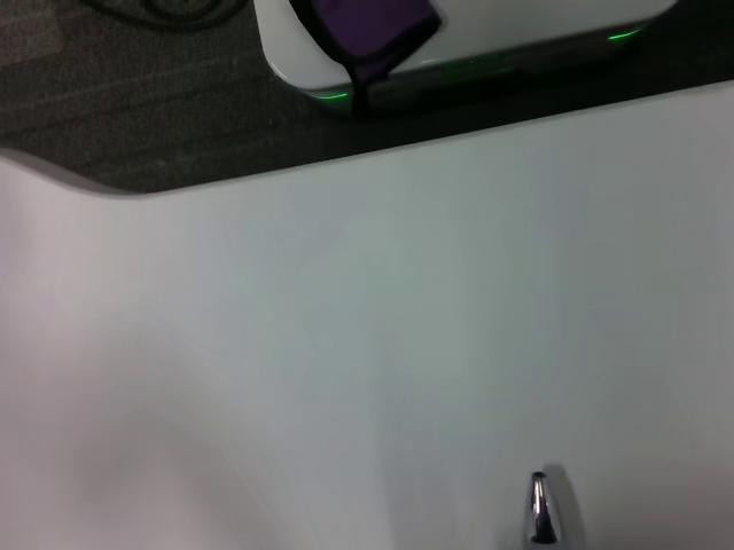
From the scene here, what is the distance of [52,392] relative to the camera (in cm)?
20.4

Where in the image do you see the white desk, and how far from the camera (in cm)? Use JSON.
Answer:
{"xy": [379, 331], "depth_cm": 18.8}

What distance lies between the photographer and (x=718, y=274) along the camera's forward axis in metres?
0.17

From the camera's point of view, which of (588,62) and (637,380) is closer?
(637,380)

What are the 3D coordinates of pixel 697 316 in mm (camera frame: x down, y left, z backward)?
(10, -84, -176)

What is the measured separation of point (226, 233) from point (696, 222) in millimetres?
120

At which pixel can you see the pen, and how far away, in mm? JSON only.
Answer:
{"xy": [541, 511], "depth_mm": 185}

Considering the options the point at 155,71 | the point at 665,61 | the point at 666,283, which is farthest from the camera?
the point at 155,71

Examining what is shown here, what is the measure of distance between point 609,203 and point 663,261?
0.02m

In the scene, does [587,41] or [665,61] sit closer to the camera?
[587,41]

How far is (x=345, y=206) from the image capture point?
184 mm

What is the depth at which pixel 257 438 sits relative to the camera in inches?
7.78

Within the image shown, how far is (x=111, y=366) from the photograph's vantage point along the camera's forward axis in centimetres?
20.0

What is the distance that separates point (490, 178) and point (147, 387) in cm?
11.2

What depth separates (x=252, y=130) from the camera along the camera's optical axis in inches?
39.02

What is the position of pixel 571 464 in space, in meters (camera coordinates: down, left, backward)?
(0.050, -0.056, -0.186)

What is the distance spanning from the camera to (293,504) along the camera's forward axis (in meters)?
0.20

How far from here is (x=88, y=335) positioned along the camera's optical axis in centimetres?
20.0

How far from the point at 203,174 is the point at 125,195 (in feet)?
2.77
